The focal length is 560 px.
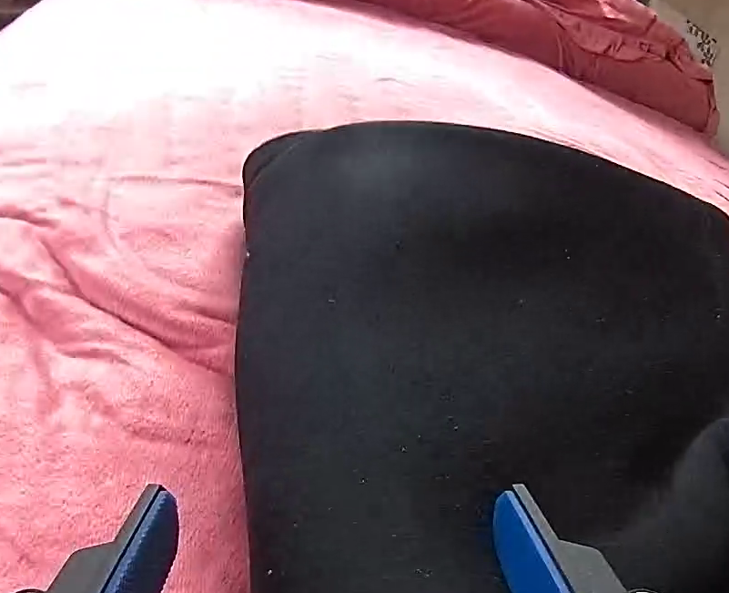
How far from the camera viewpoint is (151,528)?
96 millimetres

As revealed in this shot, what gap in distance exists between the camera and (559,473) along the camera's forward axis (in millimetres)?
145

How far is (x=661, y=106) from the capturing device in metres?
1.363

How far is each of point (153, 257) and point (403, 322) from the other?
12.3cm

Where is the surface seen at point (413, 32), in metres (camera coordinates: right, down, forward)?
(0.083, -0.435, 0.851)

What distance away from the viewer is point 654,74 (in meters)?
1.318

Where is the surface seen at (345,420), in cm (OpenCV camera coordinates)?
(-0.5, 3.3, 14.7)

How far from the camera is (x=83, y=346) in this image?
0.187m

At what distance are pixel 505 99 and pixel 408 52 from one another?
14.7cm

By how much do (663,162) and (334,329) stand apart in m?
0.796

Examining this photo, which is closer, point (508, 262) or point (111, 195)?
point (508, 262)

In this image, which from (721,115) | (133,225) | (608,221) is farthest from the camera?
(721,115)

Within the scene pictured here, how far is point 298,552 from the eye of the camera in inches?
4.83

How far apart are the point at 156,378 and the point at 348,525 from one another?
3.74 inches

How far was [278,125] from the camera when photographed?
0.369 meters

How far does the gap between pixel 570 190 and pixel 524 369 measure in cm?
8.8

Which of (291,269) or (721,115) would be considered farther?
(721,115)

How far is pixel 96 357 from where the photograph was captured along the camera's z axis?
0.185m

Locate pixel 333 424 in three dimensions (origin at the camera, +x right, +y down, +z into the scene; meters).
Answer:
(-0.008, 0.034, 0.146)

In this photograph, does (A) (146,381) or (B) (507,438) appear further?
(A) (146,381)

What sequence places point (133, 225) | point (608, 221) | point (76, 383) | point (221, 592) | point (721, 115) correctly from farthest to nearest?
point (721, 115), point (133, 225), point (608, 221), point (76, 383), point (221, 592)

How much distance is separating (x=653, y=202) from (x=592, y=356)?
10.2cm

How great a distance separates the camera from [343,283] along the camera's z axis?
17.1 centimetres
